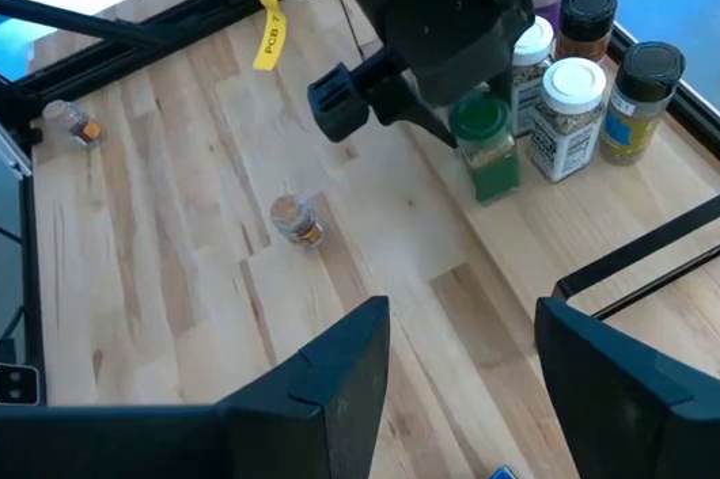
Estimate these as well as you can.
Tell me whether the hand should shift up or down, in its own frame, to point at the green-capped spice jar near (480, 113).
Up

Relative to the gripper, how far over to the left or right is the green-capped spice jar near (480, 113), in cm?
Right by 3.0 centimeters

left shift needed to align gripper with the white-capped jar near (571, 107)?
No

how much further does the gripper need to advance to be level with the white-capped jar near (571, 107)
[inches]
9.4 inches

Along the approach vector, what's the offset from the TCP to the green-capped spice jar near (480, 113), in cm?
23.4 centimeters

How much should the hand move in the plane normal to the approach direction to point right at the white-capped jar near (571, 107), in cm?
Right by 9.6 centimeters / up by 3.3 centimeters

